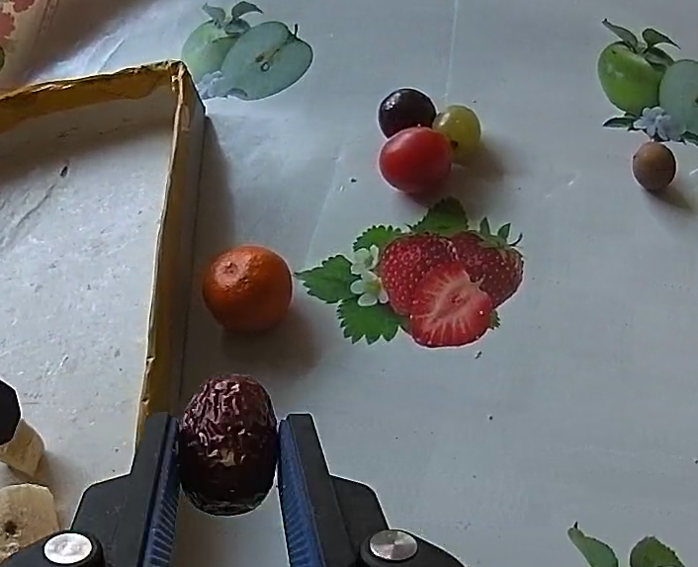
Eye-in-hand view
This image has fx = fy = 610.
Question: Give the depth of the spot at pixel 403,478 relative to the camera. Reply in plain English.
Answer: I'd say 8.2 inches.

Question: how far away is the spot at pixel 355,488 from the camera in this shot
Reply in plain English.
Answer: Maybe 3.9 inches.

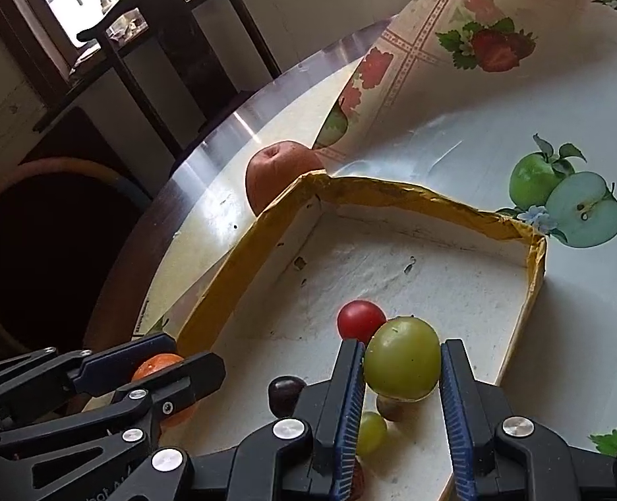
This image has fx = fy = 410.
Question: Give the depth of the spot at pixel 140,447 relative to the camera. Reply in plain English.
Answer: I'd say 3.8 inches.

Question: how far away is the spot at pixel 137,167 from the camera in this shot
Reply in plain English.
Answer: Maybe 46.2 inches.

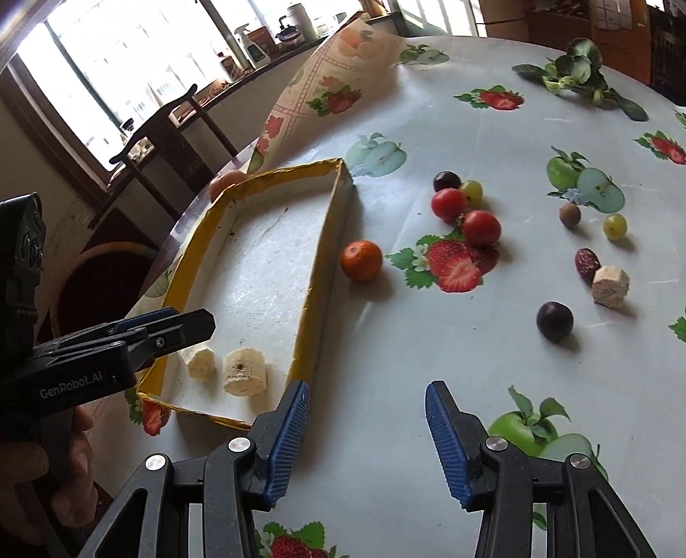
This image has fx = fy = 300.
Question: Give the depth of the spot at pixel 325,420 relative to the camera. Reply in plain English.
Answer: I'd say 7.7 inches.

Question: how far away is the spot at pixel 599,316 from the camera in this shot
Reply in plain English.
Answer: Maybe 6.1 inches.

